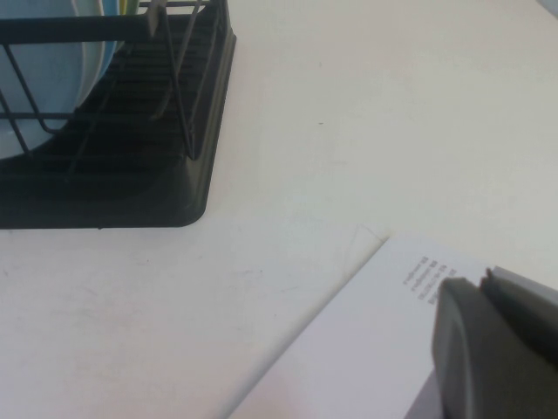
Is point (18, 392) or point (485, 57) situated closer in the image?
point (18, 392)

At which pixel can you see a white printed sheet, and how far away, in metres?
(366,350), 0.246 metres

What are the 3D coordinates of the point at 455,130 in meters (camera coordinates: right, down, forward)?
(0.138, -0.064, 0.397)

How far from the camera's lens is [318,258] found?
0.300 metres

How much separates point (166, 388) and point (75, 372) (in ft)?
0.148

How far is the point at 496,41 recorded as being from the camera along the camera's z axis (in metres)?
0.502

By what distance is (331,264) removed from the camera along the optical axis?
0.296 m

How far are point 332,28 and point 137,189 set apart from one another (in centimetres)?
31.8

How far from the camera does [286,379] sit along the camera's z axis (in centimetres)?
23.5

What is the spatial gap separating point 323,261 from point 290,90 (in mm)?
202

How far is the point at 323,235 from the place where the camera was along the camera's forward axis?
0.315m

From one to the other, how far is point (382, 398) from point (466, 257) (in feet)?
0.358

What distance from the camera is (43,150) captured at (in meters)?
0.327

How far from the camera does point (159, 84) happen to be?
1.420 feet

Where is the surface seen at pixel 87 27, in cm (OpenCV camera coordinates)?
(-8.9, -9.1, 25.8)

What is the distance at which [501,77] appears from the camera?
453 mm

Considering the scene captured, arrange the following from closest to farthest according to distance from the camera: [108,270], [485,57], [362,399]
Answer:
[362,399] < [108,270] < [485,57]

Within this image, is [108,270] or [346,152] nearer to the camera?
[108,270]
